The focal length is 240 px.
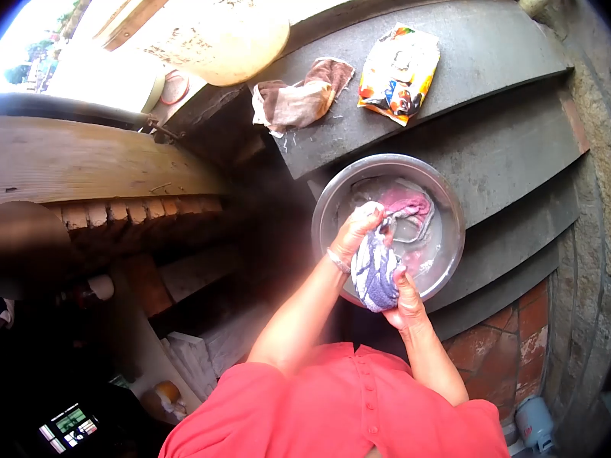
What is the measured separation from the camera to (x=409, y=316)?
335mm

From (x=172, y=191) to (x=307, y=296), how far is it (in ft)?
1.416

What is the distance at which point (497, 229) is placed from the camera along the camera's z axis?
0.618 metres

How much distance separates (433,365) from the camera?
0.298 m

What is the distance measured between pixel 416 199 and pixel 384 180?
9.0 centimetres

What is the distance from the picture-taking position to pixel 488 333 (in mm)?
924

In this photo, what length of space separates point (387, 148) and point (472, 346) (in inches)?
47.19

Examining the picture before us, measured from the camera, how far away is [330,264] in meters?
0.379

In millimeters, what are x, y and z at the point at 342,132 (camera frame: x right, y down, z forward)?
(78, -203, 459)

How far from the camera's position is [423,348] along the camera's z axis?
0.316m

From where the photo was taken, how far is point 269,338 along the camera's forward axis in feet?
1.105

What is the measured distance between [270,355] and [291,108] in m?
0.459

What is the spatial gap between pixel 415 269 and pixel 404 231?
0.102 meters

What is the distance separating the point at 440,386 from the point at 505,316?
1073mm

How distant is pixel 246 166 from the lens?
83.1 cm

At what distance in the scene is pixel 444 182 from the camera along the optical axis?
43.0 cm

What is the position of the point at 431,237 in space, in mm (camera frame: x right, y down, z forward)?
(304, 20, 513)

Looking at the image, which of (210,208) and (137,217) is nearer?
(137,217)

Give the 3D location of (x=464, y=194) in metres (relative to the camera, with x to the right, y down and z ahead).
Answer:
(0.412, -0.089, 0.507)
